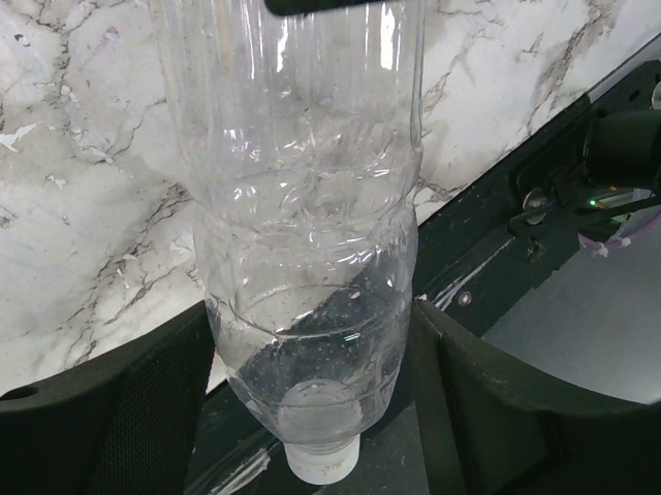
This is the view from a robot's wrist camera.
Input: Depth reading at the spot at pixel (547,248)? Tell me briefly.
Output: 396 millimetres.
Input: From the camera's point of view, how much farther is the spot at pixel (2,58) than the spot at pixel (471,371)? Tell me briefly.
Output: Just about 113 millimetres.
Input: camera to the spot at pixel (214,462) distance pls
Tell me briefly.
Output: About 294 millimetres from the camera.
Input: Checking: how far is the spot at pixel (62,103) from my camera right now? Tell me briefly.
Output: Maybe 213 millimetres.
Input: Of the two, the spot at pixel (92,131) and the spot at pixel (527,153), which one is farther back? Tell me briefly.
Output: I think the spot at pixel (527,153).
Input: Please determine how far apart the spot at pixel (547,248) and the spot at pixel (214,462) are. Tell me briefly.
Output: About 322 millimetres apart.
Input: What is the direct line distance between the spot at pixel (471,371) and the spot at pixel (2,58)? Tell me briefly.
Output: The distance is about 233 millimetres.
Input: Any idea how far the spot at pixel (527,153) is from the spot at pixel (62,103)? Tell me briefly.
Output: Close to 326 millimetres.
